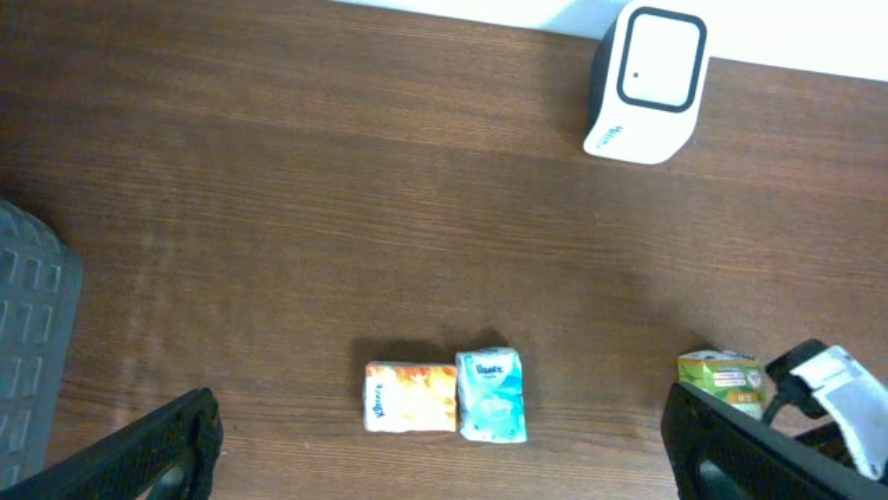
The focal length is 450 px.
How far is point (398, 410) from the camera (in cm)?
35.9
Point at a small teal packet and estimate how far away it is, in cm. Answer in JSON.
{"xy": [489, 367], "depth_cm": 37.1}
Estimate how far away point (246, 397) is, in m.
0.377
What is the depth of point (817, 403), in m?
0.289
